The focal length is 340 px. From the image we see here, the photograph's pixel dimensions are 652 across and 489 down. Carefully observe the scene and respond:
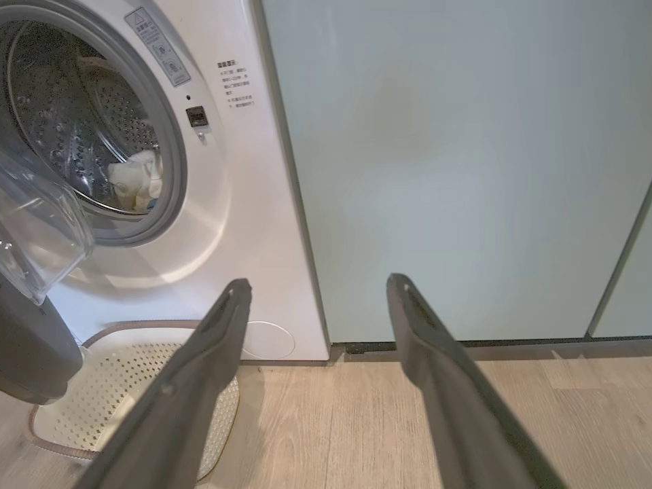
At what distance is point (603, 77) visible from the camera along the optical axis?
0.324m

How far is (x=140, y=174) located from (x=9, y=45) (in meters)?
0.266

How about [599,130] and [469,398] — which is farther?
[599,130]

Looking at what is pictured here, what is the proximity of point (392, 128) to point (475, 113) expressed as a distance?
0.087 metres

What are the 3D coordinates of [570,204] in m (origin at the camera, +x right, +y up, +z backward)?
(0.300, 0.049, -0.405)

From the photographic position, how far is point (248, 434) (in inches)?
21.93

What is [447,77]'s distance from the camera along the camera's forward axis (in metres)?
0.335

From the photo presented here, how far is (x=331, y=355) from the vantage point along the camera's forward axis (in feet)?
2.176

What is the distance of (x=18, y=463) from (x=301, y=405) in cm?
54.5

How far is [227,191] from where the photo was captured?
439 mm

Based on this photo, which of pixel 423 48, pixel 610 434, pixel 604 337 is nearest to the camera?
pixel 423 48

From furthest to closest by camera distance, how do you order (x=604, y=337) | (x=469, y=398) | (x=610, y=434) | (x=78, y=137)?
(x=78, y=137) → (x=604, y=337) → (x=610, y=434) → (x=469, y=398)

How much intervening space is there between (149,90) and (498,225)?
45.9 centimetres

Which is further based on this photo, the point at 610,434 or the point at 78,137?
the point at 78,137

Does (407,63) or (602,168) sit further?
(602,168)

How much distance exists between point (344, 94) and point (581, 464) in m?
0.593

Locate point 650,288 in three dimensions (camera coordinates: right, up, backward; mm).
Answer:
(468, -64, -467)

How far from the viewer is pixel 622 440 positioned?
475 mm

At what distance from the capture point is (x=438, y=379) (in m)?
0.071

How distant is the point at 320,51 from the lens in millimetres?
330

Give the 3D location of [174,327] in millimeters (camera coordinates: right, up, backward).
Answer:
(-275, -151, -596)

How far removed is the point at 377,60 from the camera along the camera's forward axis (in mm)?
331

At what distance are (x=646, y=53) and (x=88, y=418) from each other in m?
0.924
